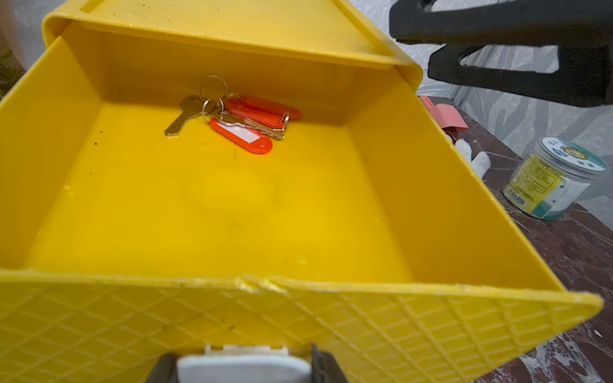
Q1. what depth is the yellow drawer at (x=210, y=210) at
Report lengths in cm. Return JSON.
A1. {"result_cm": 16.3}

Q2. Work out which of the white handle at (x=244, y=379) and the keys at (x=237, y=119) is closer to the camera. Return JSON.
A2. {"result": "white handle"}

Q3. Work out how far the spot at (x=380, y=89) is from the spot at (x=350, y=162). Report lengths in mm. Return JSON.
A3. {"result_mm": 46}

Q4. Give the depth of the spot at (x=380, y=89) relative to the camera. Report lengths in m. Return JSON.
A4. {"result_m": 0.207}

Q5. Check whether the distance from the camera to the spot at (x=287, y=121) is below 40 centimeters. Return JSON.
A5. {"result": true}

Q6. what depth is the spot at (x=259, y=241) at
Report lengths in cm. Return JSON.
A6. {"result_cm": 15.8}

